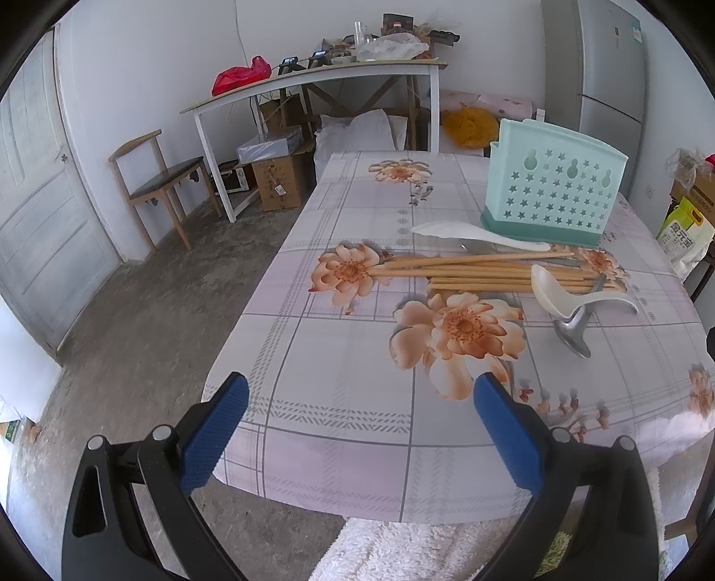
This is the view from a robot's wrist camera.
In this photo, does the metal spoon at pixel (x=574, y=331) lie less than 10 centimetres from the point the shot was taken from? no
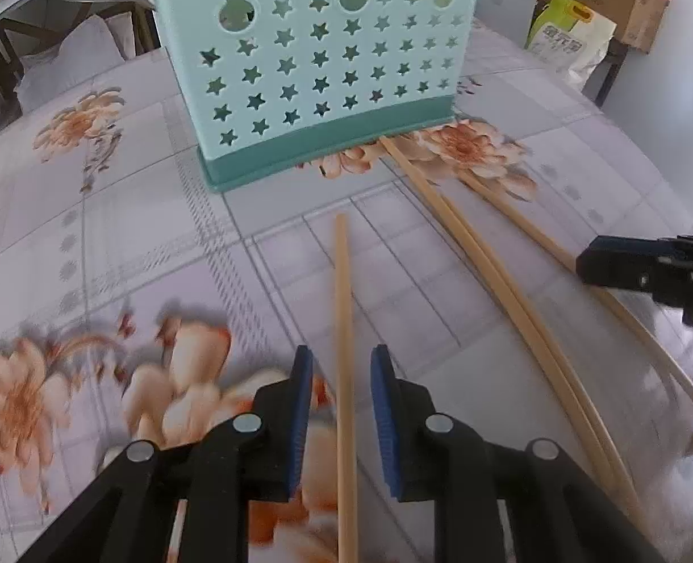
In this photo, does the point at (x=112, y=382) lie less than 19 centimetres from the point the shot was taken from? yes
